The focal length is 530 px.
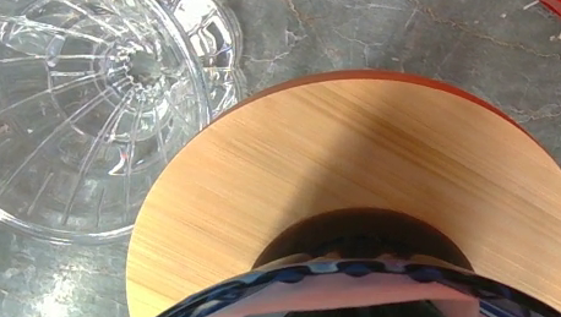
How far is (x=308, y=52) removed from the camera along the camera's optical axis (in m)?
0.255

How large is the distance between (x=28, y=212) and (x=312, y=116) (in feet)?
0.787

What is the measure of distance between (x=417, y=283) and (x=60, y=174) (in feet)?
0.821

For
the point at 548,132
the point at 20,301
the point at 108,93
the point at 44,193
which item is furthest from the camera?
the point at 20,301

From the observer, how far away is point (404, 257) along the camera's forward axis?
98mm

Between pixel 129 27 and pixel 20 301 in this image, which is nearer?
pixel 129 27

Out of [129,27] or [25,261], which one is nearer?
[129,27]

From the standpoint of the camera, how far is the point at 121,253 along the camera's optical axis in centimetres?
30.8

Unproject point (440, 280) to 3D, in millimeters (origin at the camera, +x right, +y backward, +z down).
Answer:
(27, -86, 21)

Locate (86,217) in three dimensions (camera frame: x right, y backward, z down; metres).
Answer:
(-0.102, -0.303, 0.032)

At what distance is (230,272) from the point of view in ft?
0.434

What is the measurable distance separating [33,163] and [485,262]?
249 mm

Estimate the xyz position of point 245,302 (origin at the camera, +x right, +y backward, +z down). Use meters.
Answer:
(-0.006, -0.089, 0.024)

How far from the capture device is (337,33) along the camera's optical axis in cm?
25.0

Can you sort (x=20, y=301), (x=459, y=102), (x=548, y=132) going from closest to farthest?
(x=459, y=102) → (x=548, y=132) → (x=20, y=301)

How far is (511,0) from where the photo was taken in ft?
0.762

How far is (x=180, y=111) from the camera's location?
0.274 m

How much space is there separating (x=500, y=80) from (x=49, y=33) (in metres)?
0.215

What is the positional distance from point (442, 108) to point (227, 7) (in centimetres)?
16.6

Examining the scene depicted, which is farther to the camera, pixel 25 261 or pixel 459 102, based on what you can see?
pixel 25 261

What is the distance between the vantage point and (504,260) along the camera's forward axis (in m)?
0.118

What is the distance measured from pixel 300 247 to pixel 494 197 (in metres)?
0.047

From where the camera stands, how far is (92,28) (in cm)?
26.8
